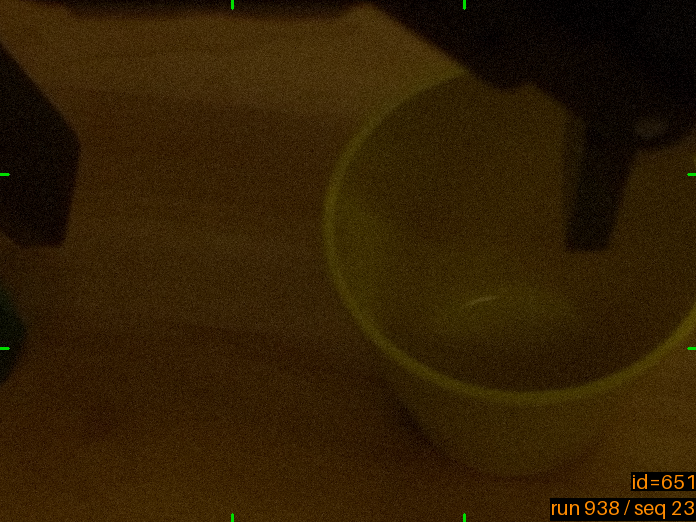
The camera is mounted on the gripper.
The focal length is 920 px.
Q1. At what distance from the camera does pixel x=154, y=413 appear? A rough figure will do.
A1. 10 inches

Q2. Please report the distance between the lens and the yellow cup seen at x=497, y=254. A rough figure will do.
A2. 9 inches

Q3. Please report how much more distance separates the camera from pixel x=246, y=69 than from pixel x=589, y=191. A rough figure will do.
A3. 7 inches

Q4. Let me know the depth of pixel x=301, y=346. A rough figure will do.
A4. 10 inches

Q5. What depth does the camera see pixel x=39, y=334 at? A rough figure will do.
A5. 11 inches

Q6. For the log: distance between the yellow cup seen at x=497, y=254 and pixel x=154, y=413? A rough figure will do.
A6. 4 inches

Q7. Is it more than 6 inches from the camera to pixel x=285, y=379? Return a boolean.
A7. true

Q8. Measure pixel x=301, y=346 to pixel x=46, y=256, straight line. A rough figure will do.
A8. 3 inches

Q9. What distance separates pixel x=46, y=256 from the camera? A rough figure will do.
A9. 11 inches

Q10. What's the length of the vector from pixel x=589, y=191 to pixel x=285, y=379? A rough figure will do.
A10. 6 inches

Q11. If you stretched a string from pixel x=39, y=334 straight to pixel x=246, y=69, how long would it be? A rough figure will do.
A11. 4 inches

